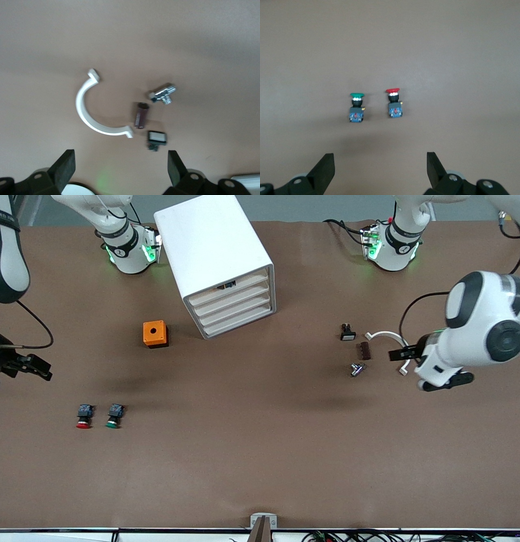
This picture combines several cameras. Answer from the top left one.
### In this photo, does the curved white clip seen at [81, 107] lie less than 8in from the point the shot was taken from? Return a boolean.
false

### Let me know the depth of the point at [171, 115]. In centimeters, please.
about 39.9cm

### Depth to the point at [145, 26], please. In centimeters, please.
about 30.4cm

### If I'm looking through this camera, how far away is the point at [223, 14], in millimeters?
about 285mm

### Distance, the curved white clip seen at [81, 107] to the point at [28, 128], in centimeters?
about 19.6cm

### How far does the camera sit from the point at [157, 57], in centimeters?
about 33.1cm

